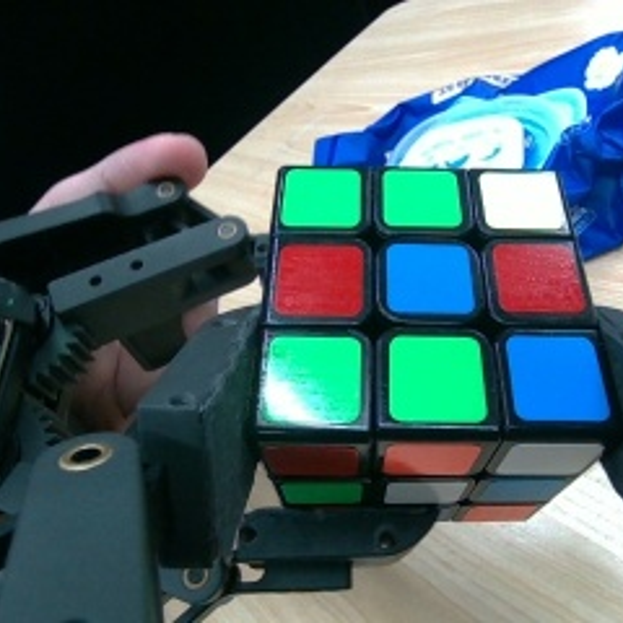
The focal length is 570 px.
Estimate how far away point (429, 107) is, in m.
0.338
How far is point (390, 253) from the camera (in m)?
0.097
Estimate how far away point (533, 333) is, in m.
0.090
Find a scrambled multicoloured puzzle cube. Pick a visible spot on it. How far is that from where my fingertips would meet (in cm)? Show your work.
Where the fingertips would meet: pixel (422, 344), depth: about 11.2 cm
Scrambled multicoloured puzzle cube: pixel (437, 403), depth: about 8.3 cm
Ahead = object depth - fingertip depth = 8.3 - 11.2 = -2.9 cm
Right of the fingertips: about 0.0 cm
Down from the fingertips: about 0.7 cm
Straight-line distance = sqrt(ahead^2 + right^2 + down^2) = sqrt((-2.9)^2 + 0.0^2 + 0.7^2) = 3.0 cm
